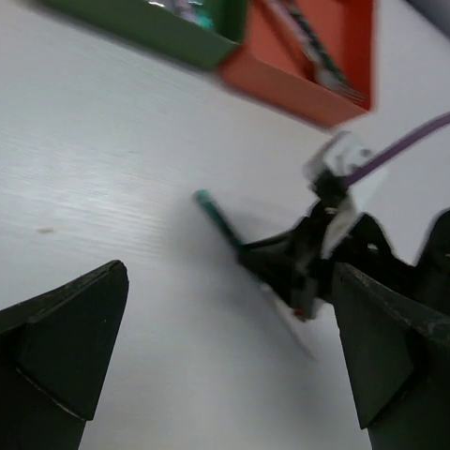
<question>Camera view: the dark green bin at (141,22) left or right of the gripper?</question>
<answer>Confirmed: left.</answer>
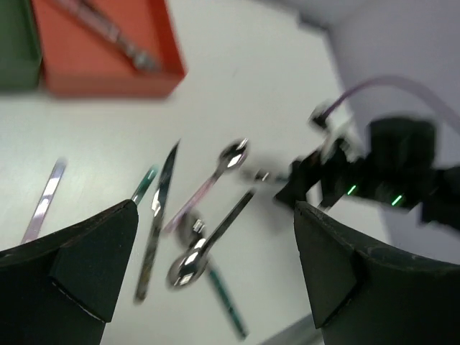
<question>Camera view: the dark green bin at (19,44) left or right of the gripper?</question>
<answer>Confirmed: left.</answer>
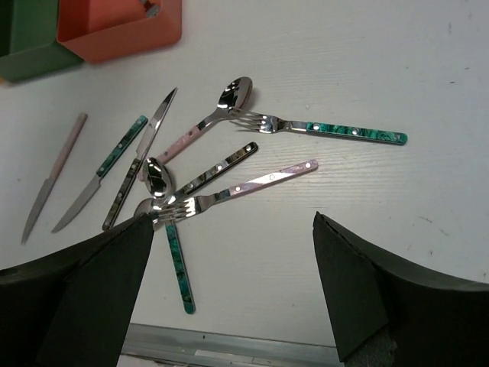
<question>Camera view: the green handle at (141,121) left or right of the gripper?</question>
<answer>Confirmed: left.</answer>
